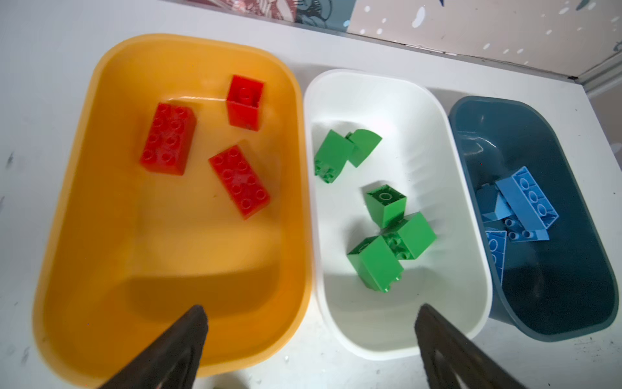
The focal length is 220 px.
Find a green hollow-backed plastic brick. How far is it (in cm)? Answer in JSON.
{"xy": [376, 265], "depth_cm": 20.9}
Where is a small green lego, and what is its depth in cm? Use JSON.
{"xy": [385, 201], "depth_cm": 24.1}
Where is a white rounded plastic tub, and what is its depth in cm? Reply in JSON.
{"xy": [351, 100], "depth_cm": 25.9}
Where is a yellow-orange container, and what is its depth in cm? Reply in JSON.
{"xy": [154, 247], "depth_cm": 19.8}
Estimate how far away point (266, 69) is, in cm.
21.7
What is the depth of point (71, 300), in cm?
14.0
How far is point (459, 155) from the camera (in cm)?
23.0
